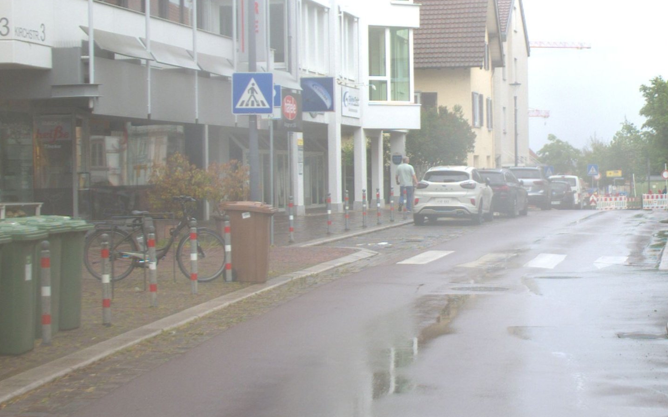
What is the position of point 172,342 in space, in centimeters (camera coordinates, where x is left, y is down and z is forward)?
(149, 122, 1477)

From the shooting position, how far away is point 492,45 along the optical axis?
72.2 meters

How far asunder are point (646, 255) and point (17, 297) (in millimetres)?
17889

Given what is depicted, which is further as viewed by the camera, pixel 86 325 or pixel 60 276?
pixel 86 325

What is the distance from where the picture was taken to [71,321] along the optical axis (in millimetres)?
14886

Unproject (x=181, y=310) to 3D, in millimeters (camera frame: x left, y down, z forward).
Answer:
(1656, 1102, 17453)

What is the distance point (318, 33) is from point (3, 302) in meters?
36.5

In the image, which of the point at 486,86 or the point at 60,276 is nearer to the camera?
the point at 60,276

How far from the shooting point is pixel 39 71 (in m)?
28.1

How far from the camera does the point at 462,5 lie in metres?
74.5

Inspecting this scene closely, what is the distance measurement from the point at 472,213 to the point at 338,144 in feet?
66.9

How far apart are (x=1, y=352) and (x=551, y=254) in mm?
17505

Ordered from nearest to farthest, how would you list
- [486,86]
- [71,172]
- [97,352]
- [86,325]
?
1. [97,352]
2. [86,325]
3. [71,172]
4. [486,86]

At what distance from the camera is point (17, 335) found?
13003 millimetres

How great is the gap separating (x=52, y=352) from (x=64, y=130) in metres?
18.5

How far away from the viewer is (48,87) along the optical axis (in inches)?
1109

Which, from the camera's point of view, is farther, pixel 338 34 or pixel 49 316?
pixel 338 34

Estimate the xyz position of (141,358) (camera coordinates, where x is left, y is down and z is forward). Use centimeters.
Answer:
(160, 124, 1335)

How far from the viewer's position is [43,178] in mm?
31474

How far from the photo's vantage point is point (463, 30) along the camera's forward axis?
2880 inches

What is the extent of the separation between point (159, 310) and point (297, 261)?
29.9 feet

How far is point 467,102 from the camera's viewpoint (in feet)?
238

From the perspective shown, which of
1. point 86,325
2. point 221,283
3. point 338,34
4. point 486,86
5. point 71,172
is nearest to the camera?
point 86,325
